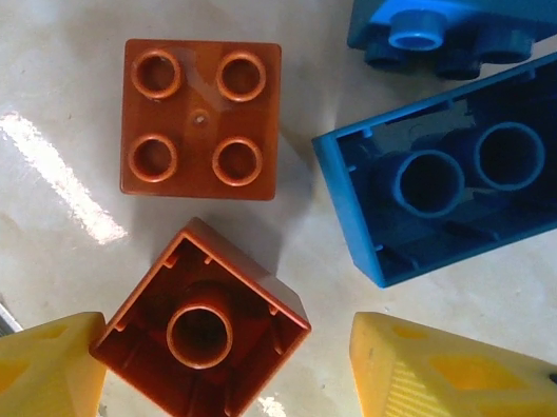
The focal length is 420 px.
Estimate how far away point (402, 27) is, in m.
0.074
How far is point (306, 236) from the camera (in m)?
0.102
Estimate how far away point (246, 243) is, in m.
0.102
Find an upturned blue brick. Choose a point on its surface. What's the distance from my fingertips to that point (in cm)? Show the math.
Where the fingertips would meet: pixel (229, 333), depth: about 9.3 cm
Upturned blue brick: pixel (448, 184), depth: about 8.1 cm
Forward = object depth - fingertip depth = 8.1 - 9.3 = -1.2 cm
Right of the fingertips: about 4.3 cm
Down from the fingertips: about -3.4 cm
Distance = sqrt(forward^2 + right^2 + down^2) = sqrt((-1.2)^2 + 4.3^2 + (-3.4)^2) = 5.6 cm
